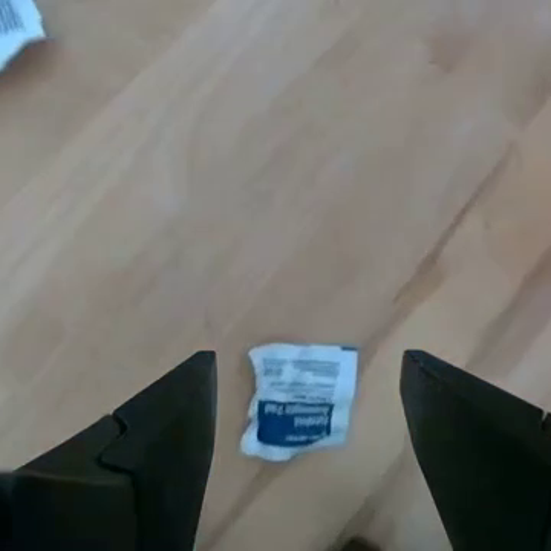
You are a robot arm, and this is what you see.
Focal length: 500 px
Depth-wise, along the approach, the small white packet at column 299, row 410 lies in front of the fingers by 0.076 meters.
